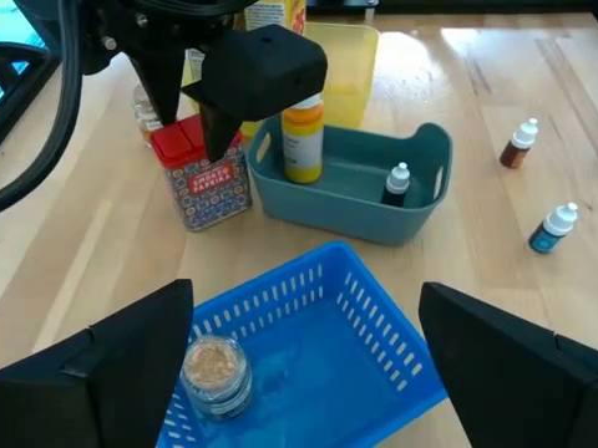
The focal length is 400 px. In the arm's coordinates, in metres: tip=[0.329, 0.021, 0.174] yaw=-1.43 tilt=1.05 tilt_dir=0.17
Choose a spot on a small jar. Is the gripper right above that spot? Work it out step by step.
Small jar: pixel (216, 372)
Going straight down, the gripper lands at: (297, 447)
Error right in the image ≈ -0.044 m
Error up in the image ≈ 0.025 m
Image right, in the arm's axes = (cos(yaw), sin(yaw)) = (cos(-1.43), sin(-1.43)) = (0.140, -0.990)
Image up, in the arm's axes = (-sin(yaw), cos(yaw)) = (0.990, 0.140)
Move = error right × image right + error up × image up = -0.044 × (0.140, -0.990) + 0.025 × (0.990, 0.140) = (0.019, 0.047) m
Target = tip + move = (0.329, 0.021) + (0.019, 0.047) = (0.348, 0.068) m
Length of the move = √(0.019² + 0.047²) = 0.051 m
Lined up (within 0.02 m)? 0.051 ≥ 0.02, so no
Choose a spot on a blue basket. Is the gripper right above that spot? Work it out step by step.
Blue basket: pixel (345, 377)
Going straight down, the gripper lands at: (297, 447)
Error right in the image ≈ 0.034 m
Error up in the image ≈ 0.042 m
Image right, in the arm's axes = (cos(yaw), sin(yaw)) = (cos(-1.43), sin(-1.43)) = (0.140, -0.990)
Image up, in the arm's axes = (-sin(yaw), cos(yaw)) = (0.990, 0.140)
Move = error right × image right + error up × image up = 0.034 × (0.140, -0.990) + 0.042 × (0.990, 0.140) = (0.046, -0.028) m
Target = tip + move = (0.329, 0.021) + (0.046, -0.028) = (0.375, -0.007) m
Length of the move = √(0.046² + (-0.028)²) = 0.054 m
Lined up (within 0.02 m)? 0.054 ≥ 0.02, so no
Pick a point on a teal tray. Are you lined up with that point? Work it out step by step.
Teal tray: pixel (334, 204)
Going straight down, the gripper lands at: (297, 447)
Error right in the image ≈ 0.034 m
Error up in the image ≈ 0.153 m
Image right, in the arm's axes = (cos(yaw), sin(yaw)) = (cos(-1.43), sin(-1.43)) = (0.140, -0.990)
Image up, in the arm's axes = (-sin(yaw), cos(yaw)) = (0.990, 0.140)
Move = error right × image right + error up × image up = 0.034 × (0.140, -0.990) + 0.153 × (0.990, 0.140) = (0.156, -0.012) m
Target = tip + move = (0.329, 0.021) + (0.156, -0.012) = (0.485, 0.009) m
Length of the move = √(0.156² + (-0.012)²) = 0.156 m
Lined up (within 0.02 m)? 0.156 ≥ 0.02, so no
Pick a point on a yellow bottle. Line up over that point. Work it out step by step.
Yellow bottle: pixel (302, 117)
Going straight down, the gripper lands at: (297, 447)
Error right in the image ≈ 0.013 m
Error up in the image ≈ 0.218 m
Image right, in the arm's axes = (cos(yaw), sin(yaw)) = (cos(-1.43), sin(-1.43)) = (0.140, -0.990)
Image up, in the arm's axes = (-sin(yaw), cos(yaw)) = (0.990, 0.140)
Move = error right × image right + error up × image up = 0.013 × (0.140, -0.990) + 0.218 × (0.990, 0.140) = (0.218, 0.018) m
Target = tip + move = (0.329, 0.021) + (0.218, 0.018) = (0.547, 0.039) m
Length of the move = √(0.218² + 0.018²) = 0.219 m
Lined up before moving (within 0.02 m)? 0.219 ≥ 0.02, so no
